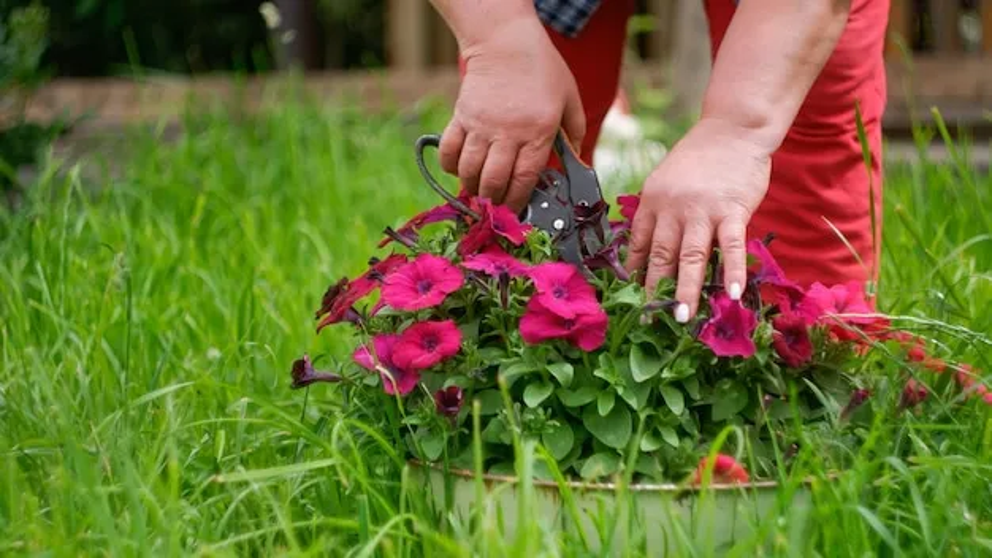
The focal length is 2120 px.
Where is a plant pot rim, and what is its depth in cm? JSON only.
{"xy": [614, 484], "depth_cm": 160.2}
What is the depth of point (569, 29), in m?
2.220
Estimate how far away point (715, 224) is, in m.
1.703
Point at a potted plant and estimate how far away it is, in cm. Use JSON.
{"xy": [601, 365], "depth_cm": 166.6}
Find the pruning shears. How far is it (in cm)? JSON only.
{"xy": [552, 202], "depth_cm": 180.5}
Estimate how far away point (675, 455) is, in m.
1.655
